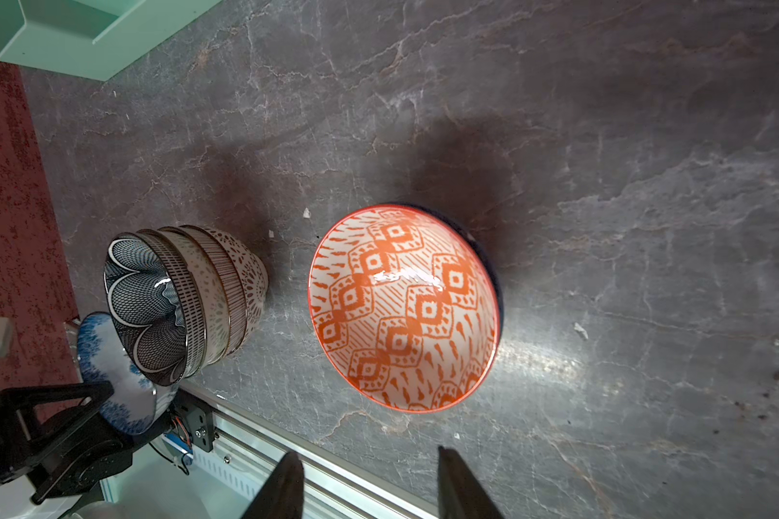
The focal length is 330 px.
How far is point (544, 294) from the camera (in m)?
0.21
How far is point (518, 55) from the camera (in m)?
0.19
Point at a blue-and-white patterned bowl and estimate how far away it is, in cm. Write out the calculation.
Location: (140, 401)
Endpoints: (78, 335), (156, 418)
Size in the image = √((156 − 78)² + (418 − 335)²) = 114 px
Physical size ≈ 13.0 cm
Distance from the camera = focal length × physical size ÷ size in the image = 330 × 13.0 ÷ 114 = 37.6 cm
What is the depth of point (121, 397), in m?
0.37
